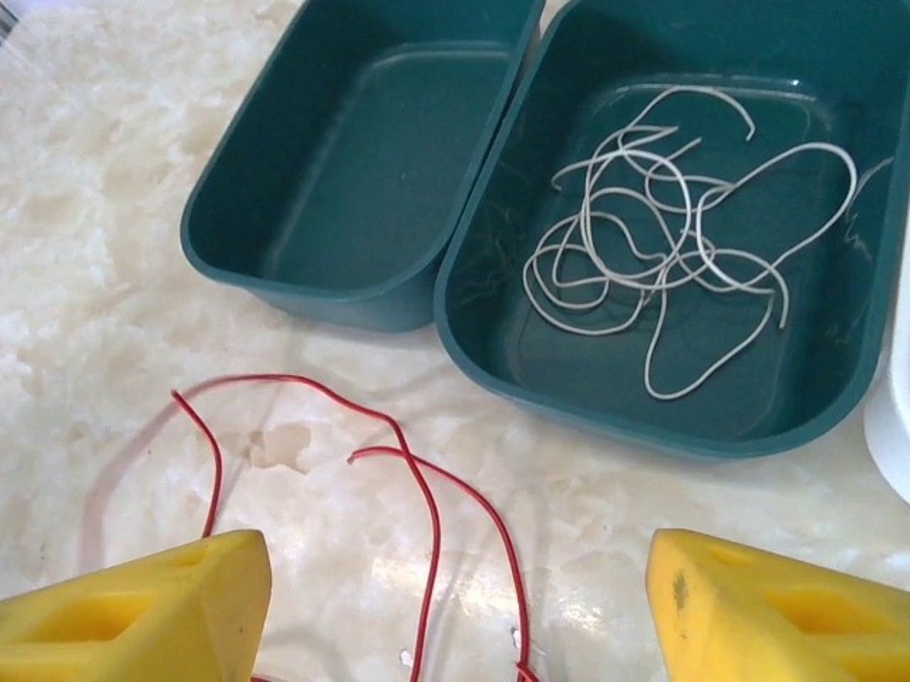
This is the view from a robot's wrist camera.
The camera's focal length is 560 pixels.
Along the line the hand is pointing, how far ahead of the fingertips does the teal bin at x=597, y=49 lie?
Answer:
287 millimeters
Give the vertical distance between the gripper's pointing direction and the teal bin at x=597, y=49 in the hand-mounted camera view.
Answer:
88 millimeters up
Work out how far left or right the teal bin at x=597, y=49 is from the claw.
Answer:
81 millimeters to the right
